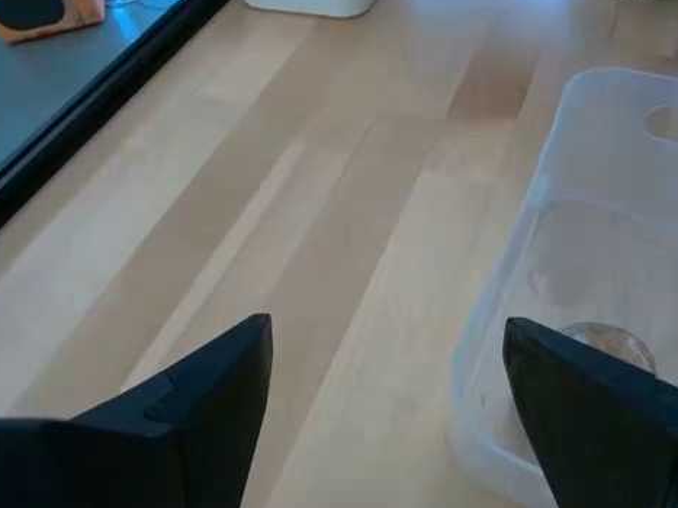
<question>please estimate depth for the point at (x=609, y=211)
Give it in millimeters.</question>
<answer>Somewhere near 278 millimeters.</answer>
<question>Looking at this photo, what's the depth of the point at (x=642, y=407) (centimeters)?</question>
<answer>Roughly 6 centimeters.</answer>
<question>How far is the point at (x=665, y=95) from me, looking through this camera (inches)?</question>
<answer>Close to 9 inches.</answer>
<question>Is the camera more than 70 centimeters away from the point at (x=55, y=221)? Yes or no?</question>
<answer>No</answer>
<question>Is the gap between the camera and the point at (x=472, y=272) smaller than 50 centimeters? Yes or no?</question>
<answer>Yes</answer>
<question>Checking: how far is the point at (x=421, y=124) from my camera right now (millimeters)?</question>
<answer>332 millimeters, roughly.</answer>
